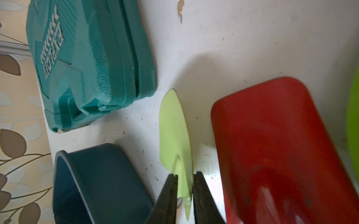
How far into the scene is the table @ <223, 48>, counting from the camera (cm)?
9.6 centimeters
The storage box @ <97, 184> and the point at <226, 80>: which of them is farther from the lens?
the storage box @ <97, 184>
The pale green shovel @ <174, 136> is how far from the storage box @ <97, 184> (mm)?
107 millimeters
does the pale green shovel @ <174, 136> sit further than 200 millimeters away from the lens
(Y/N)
N
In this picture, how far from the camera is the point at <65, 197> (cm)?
22.7 centimeters
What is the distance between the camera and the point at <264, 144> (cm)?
7.6 centimeters
